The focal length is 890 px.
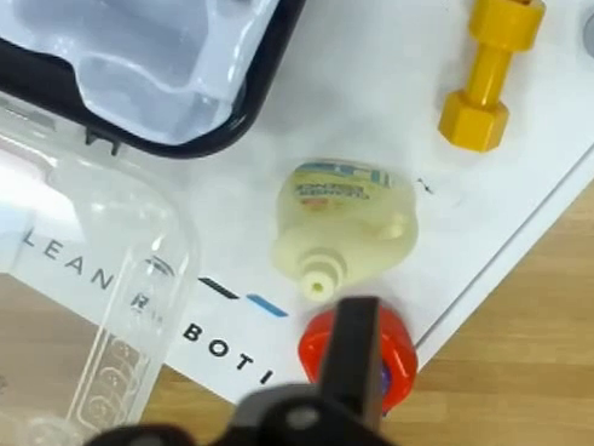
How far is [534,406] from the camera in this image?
0.586 meters

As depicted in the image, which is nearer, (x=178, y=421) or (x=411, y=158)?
(x=411, y=158)

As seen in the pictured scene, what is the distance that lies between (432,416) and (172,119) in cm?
32.5

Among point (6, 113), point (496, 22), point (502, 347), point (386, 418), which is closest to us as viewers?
point (496, 22)

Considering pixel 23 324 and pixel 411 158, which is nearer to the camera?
pixel 411 158

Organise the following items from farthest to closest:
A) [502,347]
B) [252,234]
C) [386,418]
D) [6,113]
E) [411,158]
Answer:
[386,418] → [502,347] → [252,234] → [411,158] → [6,113]

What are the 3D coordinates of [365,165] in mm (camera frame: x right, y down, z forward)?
(32, -26, 406)

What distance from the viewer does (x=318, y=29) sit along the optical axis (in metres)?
0.388

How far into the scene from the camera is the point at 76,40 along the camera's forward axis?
36.2 centimetres

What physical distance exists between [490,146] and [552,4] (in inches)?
2.58

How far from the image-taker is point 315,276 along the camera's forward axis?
333 millimetres

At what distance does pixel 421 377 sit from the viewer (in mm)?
590

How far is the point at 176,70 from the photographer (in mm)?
362

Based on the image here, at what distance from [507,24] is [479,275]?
0.441ft

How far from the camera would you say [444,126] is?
14.92 inches

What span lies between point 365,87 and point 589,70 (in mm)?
99

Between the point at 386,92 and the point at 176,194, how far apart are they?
0.111 m

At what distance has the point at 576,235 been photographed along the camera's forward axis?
1.729ft

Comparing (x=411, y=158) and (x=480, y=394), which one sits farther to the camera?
(x=480, y=394)

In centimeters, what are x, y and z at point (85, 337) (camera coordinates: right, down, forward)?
(-10.6, 5.9, 48.6)

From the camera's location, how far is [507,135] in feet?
1.294

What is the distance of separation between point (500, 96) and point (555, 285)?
19.9 centimetres

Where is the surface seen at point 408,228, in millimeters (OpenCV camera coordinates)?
(47, 2, 372)
